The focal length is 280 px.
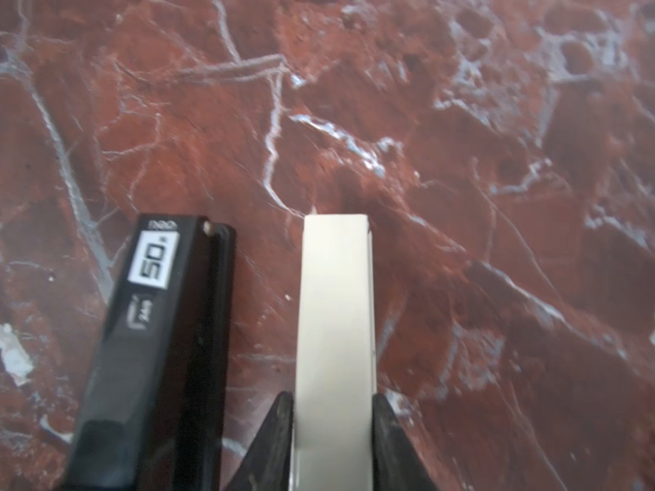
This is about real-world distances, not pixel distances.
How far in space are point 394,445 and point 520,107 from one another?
0.157 m

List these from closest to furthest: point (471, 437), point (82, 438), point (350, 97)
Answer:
point (82, 438)
point (471, 437)
point (350, 97)

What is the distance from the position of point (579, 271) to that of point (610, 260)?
0.63 inches

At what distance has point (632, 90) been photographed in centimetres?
14.1

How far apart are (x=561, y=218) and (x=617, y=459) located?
10.0cm

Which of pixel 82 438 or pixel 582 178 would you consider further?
pixel 582 178

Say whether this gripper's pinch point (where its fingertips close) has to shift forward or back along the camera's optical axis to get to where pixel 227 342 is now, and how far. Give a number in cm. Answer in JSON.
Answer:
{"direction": "forward", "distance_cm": 3.4}

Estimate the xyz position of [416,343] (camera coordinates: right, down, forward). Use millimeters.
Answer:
(41, 42, 127)

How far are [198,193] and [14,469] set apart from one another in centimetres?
14.4

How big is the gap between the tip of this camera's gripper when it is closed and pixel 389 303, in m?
0.054

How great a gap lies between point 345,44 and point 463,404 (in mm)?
178

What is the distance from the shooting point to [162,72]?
5.94 inches

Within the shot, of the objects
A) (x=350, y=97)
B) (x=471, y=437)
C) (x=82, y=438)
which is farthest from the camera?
(x=350, y=97)

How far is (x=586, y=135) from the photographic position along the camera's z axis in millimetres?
139

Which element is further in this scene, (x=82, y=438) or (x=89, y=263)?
(x=89, y=263)

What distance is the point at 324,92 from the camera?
14.6 cm

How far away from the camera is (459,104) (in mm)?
143

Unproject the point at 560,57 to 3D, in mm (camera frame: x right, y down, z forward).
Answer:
(121, -92, 145)

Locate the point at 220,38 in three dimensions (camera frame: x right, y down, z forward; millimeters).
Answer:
(-59, -107, 153)

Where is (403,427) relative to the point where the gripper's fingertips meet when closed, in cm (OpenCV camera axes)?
(3.5, 2.5, 2.9)

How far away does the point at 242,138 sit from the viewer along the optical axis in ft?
0.473

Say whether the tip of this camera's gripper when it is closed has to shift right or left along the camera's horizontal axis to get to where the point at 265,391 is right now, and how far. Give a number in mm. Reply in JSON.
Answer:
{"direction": "left", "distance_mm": 27}

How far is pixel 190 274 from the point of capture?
103 mm

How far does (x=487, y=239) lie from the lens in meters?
0.133

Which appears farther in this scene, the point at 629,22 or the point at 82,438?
the point at 629,22

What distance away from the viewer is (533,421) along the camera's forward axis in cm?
12.1

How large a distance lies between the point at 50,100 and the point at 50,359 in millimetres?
128
